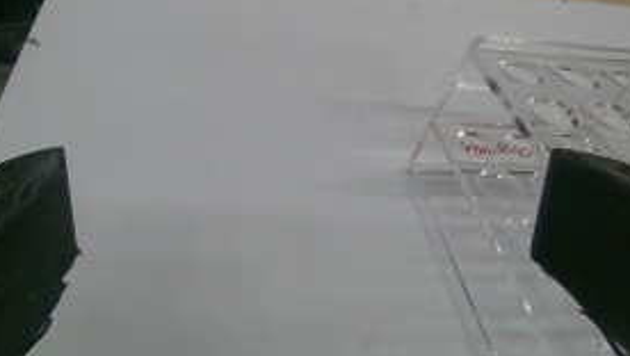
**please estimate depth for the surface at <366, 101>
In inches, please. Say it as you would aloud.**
eleven inches

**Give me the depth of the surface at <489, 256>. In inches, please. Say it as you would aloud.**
nine inches

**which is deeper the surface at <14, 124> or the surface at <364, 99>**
the surface at <364, 99>

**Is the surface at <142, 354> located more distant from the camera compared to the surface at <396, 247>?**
nope

